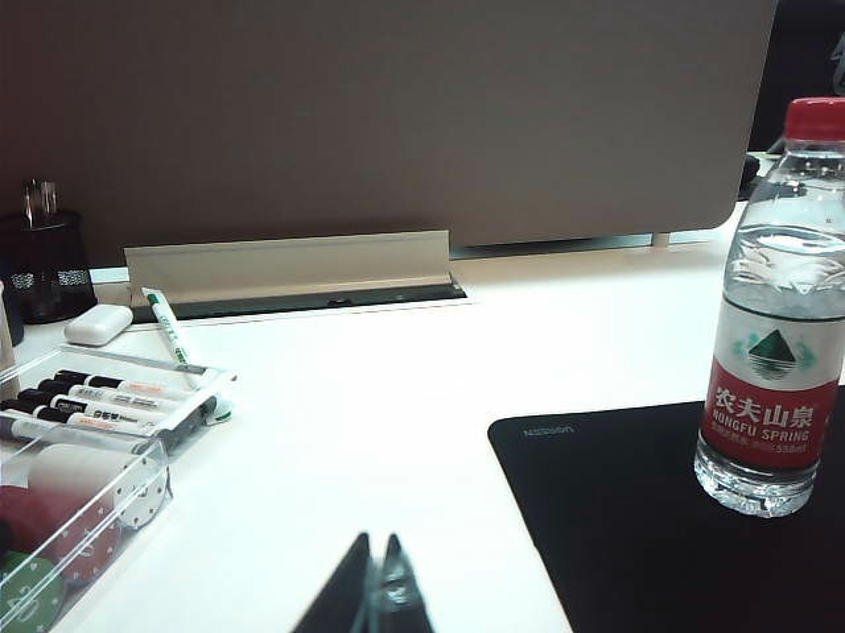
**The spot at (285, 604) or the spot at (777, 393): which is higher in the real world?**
It's the spot at (777, 393).

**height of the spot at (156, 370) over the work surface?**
Its height is 2.4 cm.

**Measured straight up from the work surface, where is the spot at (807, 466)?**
It's 3.9 cm up.

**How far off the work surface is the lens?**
It's 24.4 cm up.

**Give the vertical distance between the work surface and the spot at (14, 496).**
It's 3.9 cm up.

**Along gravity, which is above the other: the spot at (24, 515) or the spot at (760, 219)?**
It's the spot at (760, 219).

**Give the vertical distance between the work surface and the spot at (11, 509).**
It's 3.9 cm up.

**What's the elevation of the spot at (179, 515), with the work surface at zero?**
Its height is 0.0 cm.

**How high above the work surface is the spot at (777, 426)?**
It's 6.5 cm up.

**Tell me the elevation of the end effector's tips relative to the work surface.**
The tips are 17.2 cm up.

